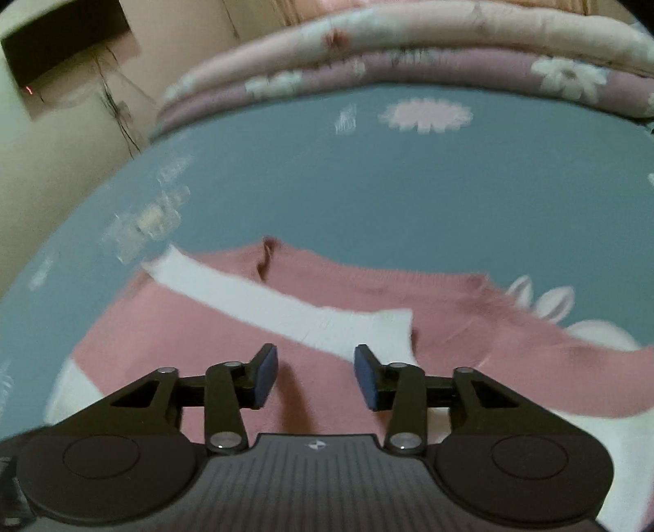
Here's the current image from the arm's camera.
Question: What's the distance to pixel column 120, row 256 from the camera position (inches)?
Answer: About 15.6 inches.

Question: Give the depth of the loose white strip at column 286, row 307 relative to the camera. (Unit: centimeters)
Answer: Maybe 21.7 centimeters.

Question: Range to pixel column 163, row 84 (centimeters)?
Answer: 145.3 centimeters from the camera.

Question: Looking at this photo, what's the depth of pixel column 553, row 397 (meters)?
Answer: About 0.116 meters from the camera.

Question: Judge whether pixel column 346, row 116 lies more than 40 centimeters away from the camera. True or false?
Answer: True.

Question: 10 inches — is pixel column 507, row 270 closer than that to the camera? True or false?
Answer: True.

